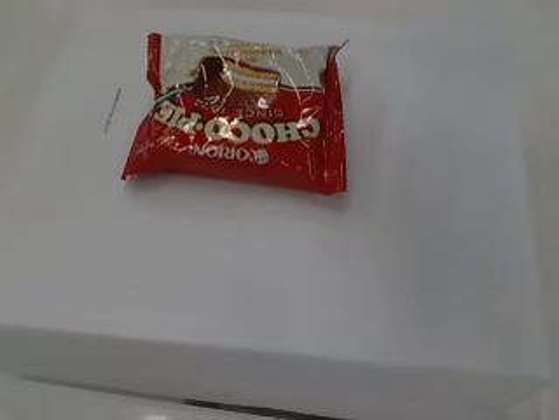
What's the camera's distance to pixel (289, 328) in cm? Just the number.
24.1

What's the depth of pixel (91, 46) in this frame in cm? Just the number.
33.2

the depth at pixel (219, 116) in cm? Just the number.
27.3

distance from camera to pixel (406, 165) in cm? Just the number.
28.4

